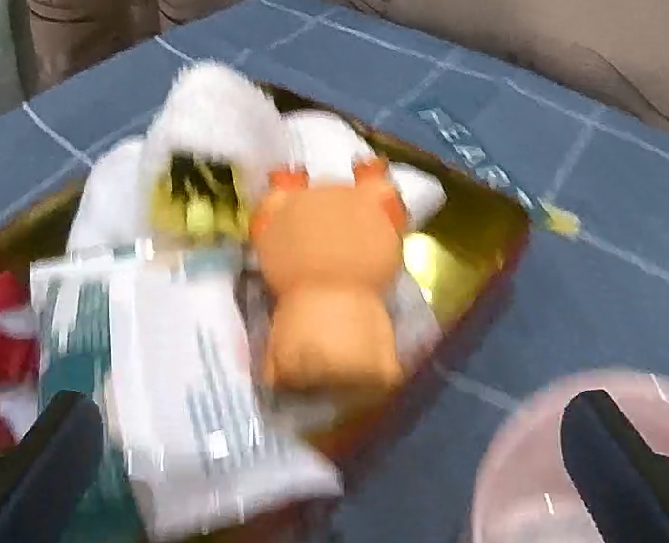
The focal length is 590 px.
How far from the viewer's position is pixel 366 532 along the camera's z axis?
205mm

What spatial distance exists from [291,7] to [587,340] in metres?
0.394

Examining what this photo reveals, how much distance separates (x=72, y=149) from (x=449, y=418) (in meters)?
0.279

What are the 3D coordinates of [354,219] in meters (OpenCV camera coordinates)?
(0.007, -0.017, 0.197)

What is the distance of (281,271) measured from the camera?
0.672ft

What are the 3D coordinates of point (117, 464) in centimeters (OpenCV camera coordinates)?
(-5.9, 5.3, 14.7)

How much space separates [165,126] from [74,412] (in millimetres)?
140

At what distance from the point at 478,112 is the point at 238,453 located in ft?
1.043

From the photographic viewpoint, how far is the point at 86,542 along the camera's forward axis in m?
0.143

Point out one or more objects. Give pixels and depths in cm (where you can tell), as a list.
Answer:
- orange soft toy [332, 284]: 19.6 cm
- pink plastic cup [584, 527]

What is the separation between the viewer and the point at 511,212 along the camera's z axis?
0.859 feet

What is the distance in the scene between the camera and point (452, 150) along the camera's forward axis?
36.6 centimetres

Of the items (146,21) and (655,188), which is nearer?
(655,188)

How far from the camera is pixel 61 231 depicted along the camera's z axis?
0.259 m

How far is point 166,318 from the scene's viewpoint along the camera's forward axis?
183mm

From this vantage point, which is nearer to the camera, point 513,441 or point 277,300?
point 513,441

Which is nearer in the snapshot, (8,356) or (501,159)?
(8,356)

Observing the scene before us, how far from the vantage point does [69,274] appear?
21.5 centimetres
